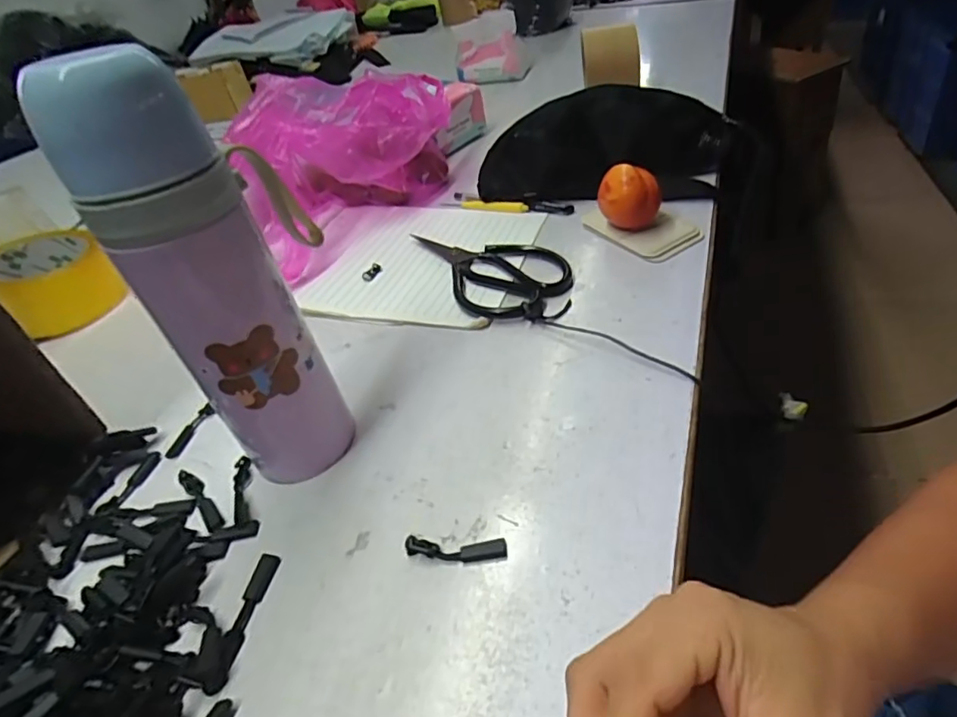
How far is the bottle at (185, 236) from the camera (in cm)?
30.8
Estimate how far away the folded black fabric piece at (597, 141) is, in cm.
60.3
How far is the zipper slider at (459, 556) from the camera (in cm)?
29.4
